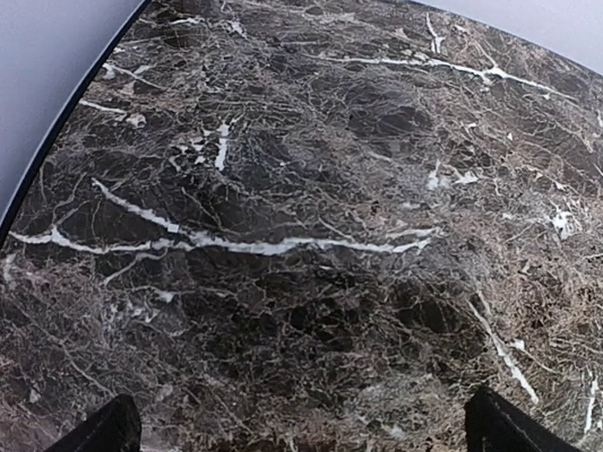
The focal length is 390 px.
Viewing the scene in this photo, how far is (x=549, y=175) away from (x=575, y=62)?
221 millimetres

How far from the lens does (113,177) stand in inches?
9.48

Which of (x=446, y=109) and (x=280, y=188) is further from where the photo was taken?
(x=446, y=109)

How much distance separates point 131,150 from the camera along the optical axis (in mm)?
251

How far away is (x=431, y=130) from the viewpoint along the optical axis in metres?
0.28

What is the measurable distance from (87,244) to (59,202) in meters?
0.04

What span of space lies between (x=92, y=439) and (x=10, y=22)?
0.30 meters

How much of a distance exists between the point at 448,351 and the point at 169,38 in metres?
0.33

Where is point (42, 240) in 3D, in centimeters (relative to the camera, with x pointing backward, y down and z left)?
(-21.7, 1.1, 17.0)

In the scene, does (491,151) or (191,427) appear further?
(491,151)

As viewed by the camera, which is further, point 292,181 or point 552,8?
point 552,8

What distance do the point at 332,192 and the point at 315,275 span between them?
0.06 metres

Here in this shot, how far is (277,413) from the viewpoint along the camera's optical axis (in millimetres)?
191

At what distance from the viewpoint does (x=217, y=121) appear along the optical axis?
0.27 metres

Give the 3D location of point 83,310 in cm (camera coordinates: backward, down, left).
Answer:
(-20.2, 5.1, 12.9)

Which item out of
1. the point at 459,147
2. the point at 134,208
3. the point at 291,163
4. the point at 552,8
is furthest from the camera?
the point at 552,8

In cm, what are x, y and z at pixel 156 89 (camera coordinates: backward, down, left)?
(-27.7, -10.6, 11.3)

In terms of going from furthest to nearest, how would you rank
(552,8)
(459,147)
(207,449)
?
(552,8), (459,147), (207,449)

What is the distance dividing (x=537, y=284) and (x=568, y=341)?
4.9 cm

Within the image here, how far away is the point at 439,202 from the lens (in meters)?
0.26

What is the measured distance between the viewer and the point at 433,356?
0.21m

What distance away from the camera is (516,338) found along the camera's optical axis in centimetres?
21.9

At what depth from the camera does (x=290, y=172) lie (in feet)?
0.84
